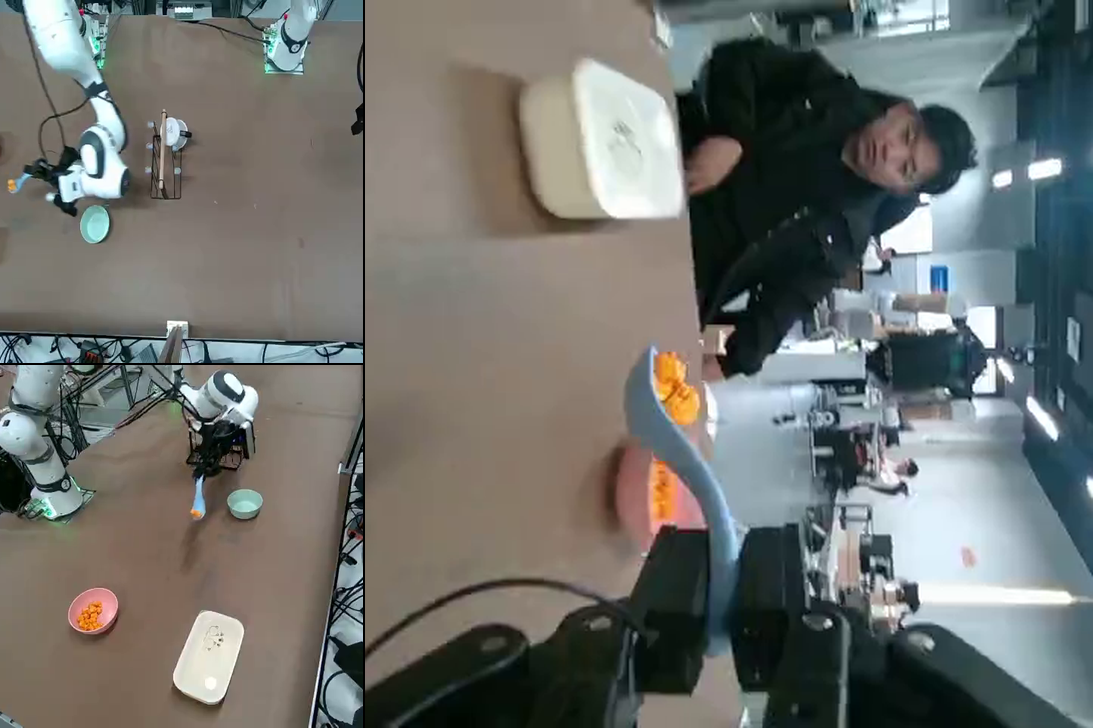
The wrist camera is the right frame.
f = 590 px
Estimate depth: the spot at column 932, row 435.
829 cm
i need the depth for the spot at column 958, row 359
226 cm
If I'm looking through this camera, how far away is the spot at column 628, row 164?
52 cm
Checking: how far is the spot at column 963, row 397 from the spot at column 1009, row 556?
547 cm
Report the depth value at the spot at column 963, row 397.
232 cm
